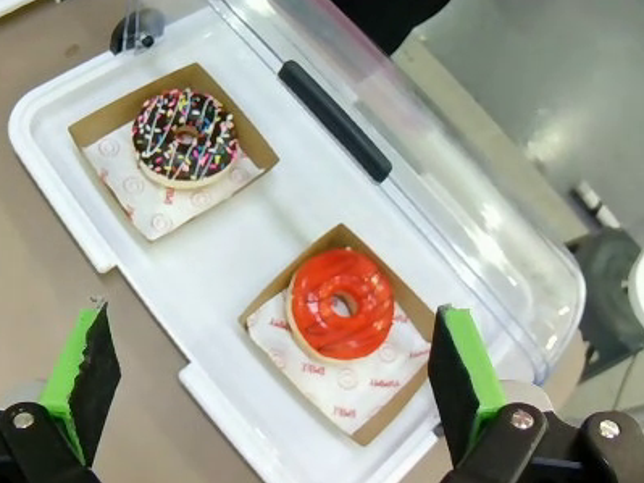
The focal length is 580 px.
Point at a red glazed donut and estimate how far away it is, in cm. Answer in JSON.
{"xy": [344, 277], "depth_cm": 47.1}
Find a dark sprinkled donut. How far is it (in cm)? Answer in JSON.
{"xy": [183, 130], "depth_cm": 50.5}
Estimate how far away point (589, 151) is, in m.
2.019
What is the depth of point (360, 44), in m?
0.396
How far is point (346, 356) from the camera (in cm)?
44.7
